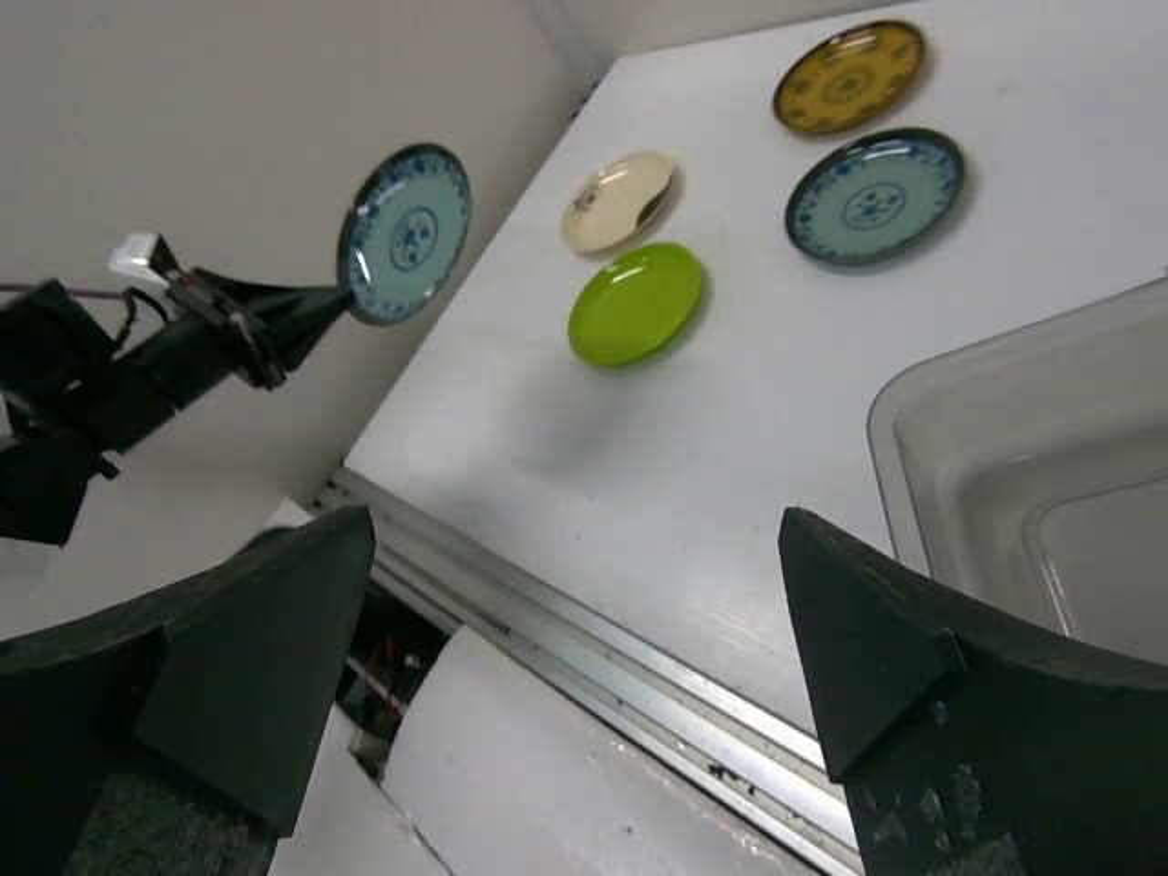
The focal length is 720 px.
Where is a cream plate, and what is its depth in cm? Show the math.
Location: (623, 196)
Opposite edges: (571, 248), (664, 155)
Size in the image = sqrt((664 - 571)^2 + (248 - 155)^2) = 132 px
Physical size ≈ 15.1 cm
Distance from the camera = focal length * physical size / size in the image = 720 * 15.1 / 132 = 82.4 cm
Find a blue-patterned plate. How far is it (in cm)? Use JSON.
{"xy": [882, 190], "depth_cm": 62.2}
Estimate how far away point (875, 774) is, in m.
0.098
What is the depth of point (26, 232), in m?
0.676
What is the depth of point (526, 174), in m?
1.050
